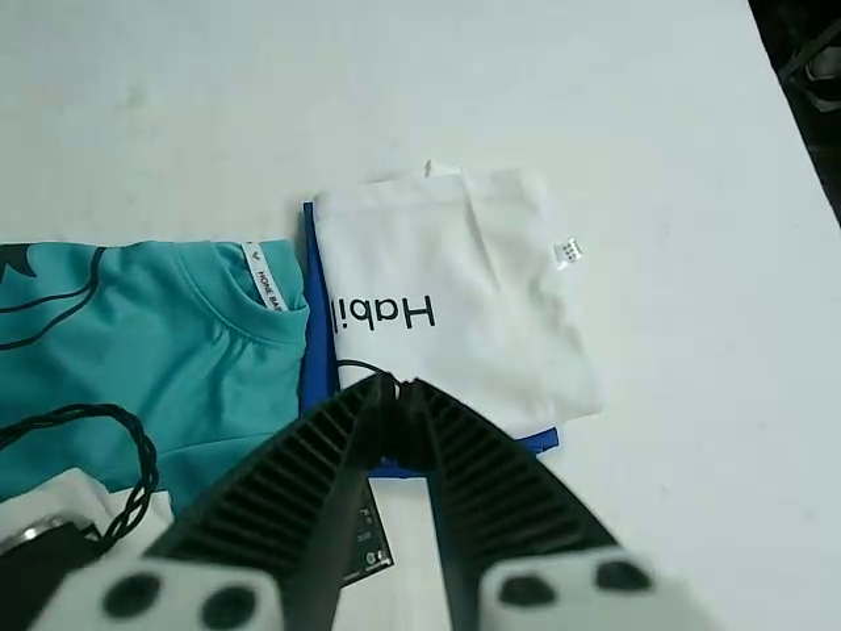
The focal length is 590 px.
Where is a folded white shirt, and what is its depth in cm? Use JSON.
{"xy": [447, 303], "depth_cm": 34.0}
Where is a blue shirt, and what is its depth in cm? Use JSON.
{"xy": [317, 370], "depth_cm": 32.4}
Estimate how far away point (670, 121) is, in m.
0.478
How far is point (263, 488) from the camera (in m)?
0.097
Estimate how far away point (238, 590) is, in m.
0.073
